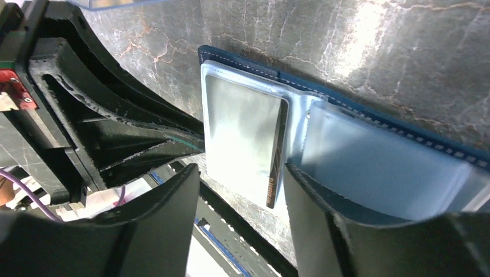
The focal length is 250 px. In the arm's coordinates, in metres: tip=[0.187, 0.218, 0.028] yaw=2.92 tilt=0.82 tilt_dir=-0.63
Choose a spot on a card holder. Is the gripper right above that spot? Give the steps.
Card holder: pixel (315, 106)
Going straight down, the gripper lands at: (250, 162)
Offset right in the picture ≈ 0.035 m
Offset up in the picture ≈ 0.049 m
Picture right, in the arm's axes = (cos(yaw), sin(yaw)) = (cos(2.92), sin(2.92)) = (-0.976, 0.220)
Picture up, in the arm's axes = (-sin(yaw), cos(yaw)) = (-0.220, -0.976)
Move = offset right × picture right + offset up × picture up = 0.035 × (-0.976, 0.220) + 0.049 × (-0.220, -0.976) = (-0.045, -0.040) m
Target = tip + move = (0.187, 0.218) + (-0.045, -0.040) = (0.142, 0.178) m
Distance to move = √((-0.045)² + (-0.040)²) = 0.060 m
Lined up (within 0.02 m)? 0.060 ≥ 0.02, so no
